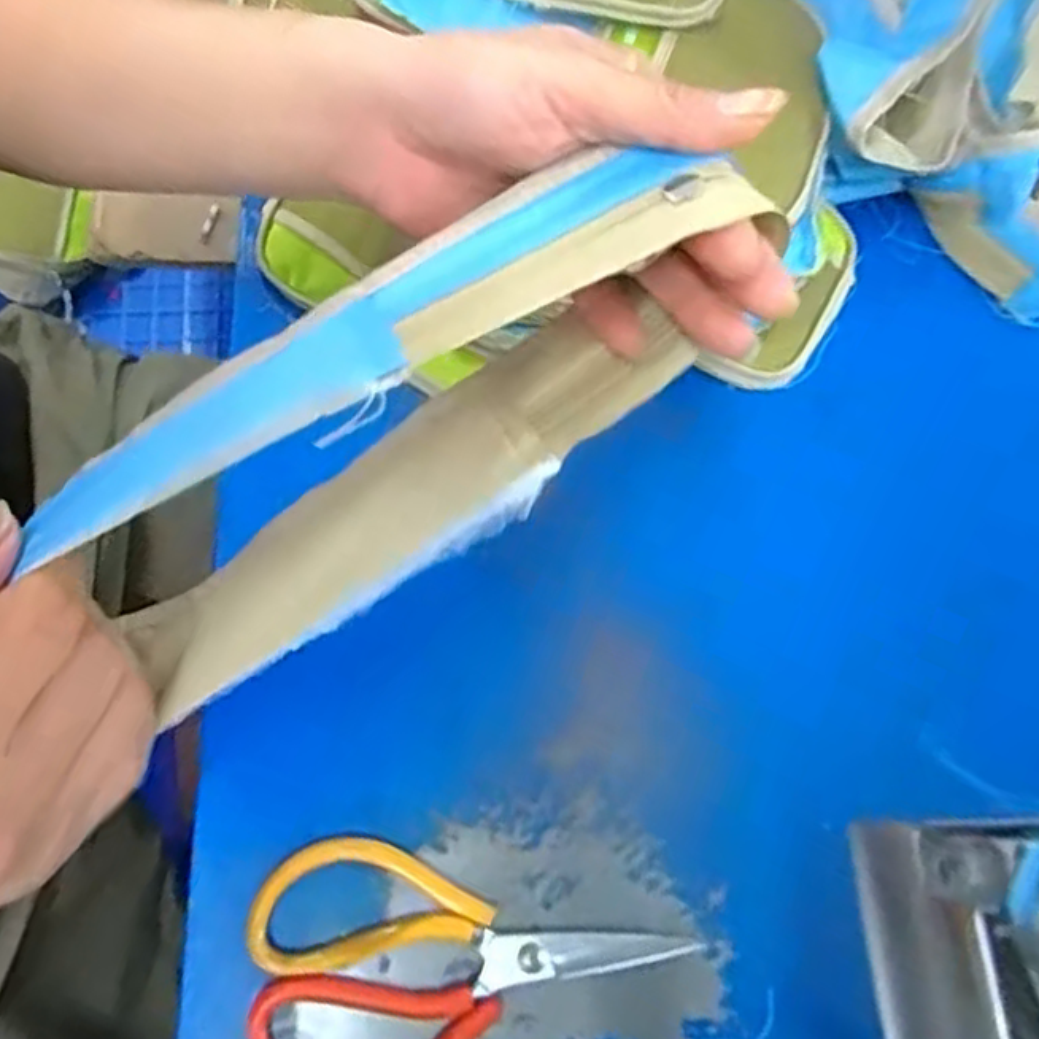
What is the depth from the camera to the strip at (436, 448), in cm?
30.5
